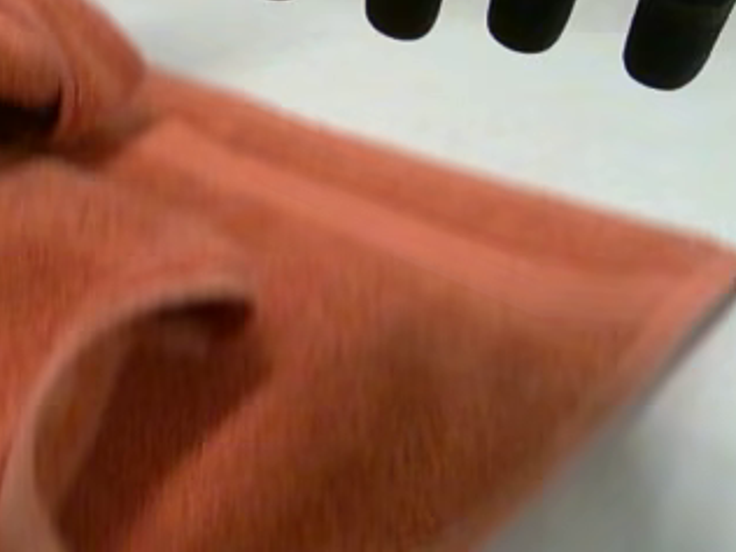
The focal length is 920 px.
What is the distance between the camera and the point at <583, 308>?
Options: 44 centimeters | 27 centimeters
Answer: 27 centimeters
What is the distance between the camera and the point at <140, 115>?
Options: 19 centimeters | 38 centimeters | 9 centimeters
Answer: 38 centimeters
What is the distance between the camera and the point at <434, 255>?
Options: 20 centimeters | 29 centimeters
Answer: 29 centimeters
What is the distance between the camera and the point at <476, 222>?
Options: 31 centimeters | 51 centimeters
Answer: 31 centimeters
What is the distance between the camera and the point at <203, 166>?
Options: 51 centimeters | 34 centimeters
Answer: 34 centimeters
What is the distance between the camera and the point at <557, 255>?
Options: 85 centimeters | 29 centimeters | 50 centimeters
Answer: 29 centimeters
